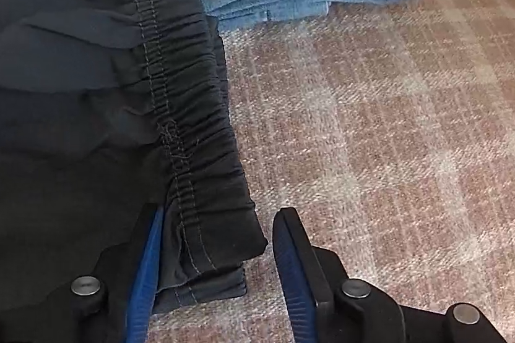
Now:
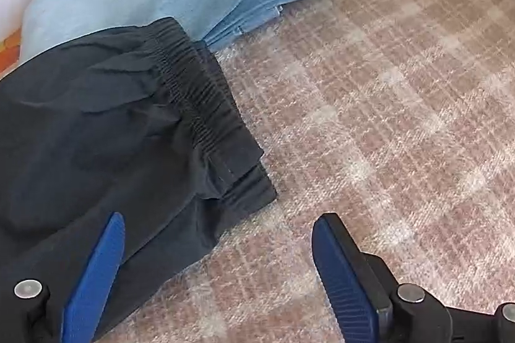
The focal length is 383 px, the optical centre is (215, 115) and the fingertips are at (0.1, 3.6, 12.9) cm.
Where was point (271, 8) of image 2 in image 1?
[320, 2]
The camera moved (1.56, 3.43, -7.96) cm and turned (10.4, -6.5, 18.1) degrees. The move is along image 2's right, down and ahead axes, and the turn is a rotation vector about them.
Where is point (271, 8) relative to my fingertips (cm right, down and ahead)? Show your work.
Match in image 1: (320, 2)
Lens distortion: small
Corrected for the turn = (320, 2) rotated by (-10.4, 6.5, -18.1) degrees = (332, 38)
Parallax in x = 332 - 271 = 61 px
Pixels from centre = 332 - 215 = 117 px
Depth = (focal length * move right - pixels from centre * move ahead) / parallax = (383 * 1.56 - 117 * (-7.96)) / 61 = (597.48 - (-931.32)) / 61 = 1528.8 / 61 = 25.1 cm
Right of the camera: about 3.8 cm
Down from the camera: about -7.3 cm
From the fingertips = (right, down, depth) - fingertips = (3.8, -7.3, 25.1) - (0.1, 3.6, 12.9) = (3.7, -10.9, 12.2) cm
Is that point where the fingertips would close? no
